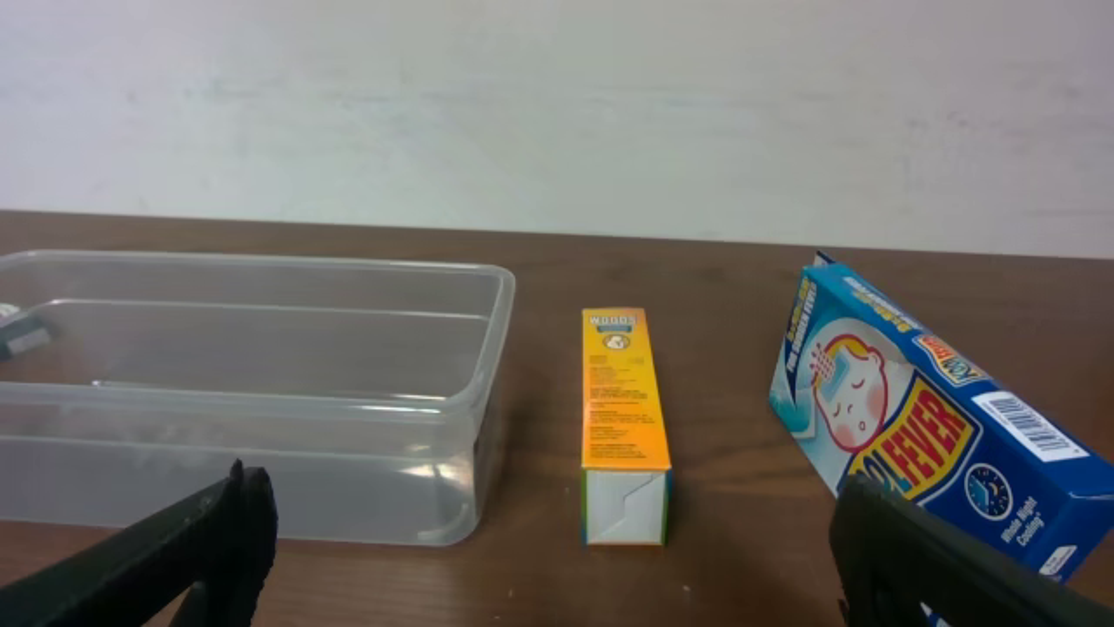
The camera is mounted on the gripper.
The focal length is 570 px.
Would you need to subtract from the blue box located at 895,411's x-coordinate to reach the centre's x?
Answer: yes
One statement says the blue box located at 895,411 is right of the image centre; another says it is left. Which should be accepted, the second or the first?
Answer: the first
